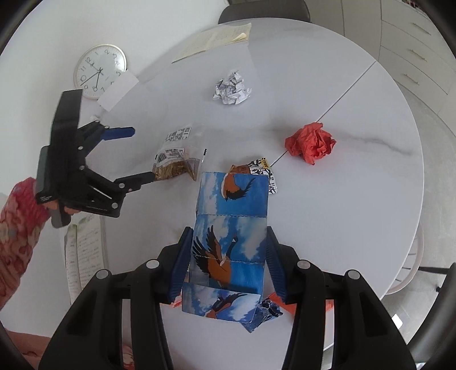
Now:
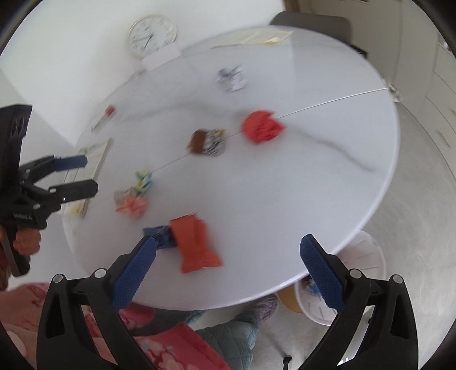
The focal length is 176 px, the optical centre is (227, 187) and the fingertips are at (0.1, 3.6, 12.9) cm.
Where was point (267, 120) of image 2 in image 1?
[321, 132]
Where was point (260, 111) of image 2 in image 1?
[310, 124]
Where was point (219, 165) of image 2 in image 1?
[289, 203]
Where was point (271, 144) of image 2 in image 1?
[328, 159]
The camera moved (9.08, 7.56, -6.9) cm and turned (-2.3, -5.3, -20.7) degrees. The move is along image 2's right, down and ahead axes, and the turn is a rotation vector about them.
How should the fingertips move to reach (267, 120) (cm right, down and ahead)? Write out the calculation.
In image 1: (321, 132)
Lens distortion: too large to triangulate
Depth: about 24.3 cm
Right of the camera: about 5.9 cm
Down from the camera: about -10.0 cm
From the fingertips = (right, down, depth) - fingertips = (5.9, -10.0, 24.3) - (0.1, 3.6, 12.9) = (5.8, -13.6, 11.4) cm
Between the fingers? no
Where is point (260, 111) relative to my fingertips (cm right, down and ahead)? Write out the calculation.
In image 1: (310, 124)
Lens distortion: too large to triangulate
Depth: about 24.3 cm
Right of the camera: about 4.9 cm
Down from the camera: about -11.4 cm
From the fingertips = (right, down, depth) - fingertips = (4.9, -11.4, 24.3) - (0.1, 3.6, 12.9) = (4.8, -15.0, 11.4) cm
Between the fingers? no
